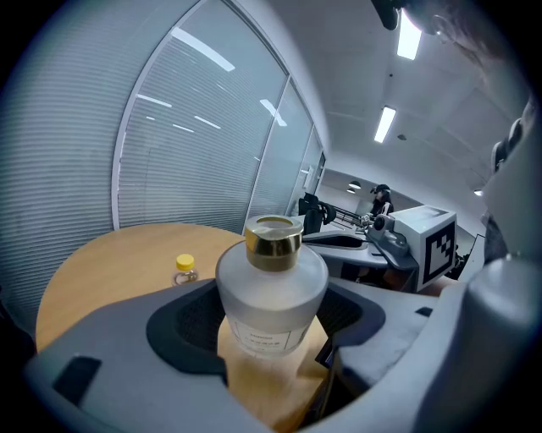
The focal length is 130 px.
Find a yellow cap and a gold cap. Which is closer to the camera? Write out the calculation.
Yellow cap: pixel (185, 260), depth ≈ 24.3 cm
Gold cap: pixel (273, 237), depth ≈ 6.2 cm
Compare the depths: 6.2 < 24.3
Answer: gold cap
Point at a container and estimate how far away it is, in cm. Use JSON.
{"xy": [272, 280], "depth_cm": 7.0}
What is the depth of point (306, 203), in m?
2.406
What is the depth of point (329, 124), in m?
2.606
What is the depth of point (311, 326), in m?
0.323
